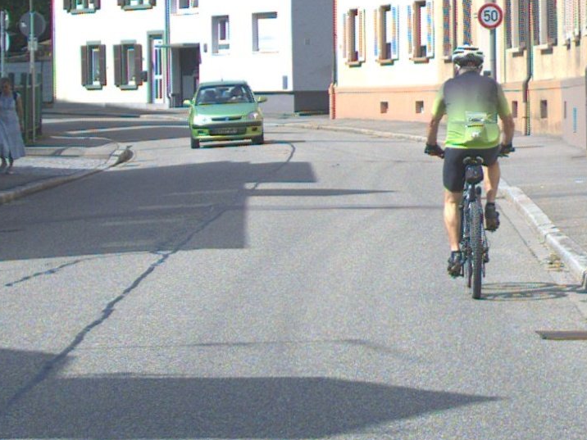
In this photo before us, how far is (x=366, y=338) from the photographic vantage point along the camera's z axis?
16.6 m

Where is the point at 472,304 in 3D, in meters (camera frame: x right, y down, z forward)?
(1.23, 0.57, 19.22)

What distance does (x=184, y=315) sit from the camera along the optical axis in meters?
18.4

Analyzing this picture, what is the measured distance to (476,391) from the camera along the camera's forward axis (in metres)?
13.9

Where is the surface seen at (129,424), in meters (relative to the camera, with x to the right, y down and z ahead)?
(-0.72, 0.90, 12.49)

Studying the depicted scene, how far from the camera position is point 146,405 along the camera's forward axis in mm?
13291

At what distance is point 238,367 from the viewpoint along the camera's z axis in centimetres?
1501

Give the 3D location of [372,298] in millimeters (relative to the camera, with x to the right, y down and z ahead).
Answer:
(555, 546, 19616)

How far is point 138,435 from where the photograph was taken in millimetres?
12172

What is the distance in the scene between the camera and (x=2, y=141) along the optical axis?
48.8 meters

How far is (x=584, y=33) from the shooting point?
5692 centimetres

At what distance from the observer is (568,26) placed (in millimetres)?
58927
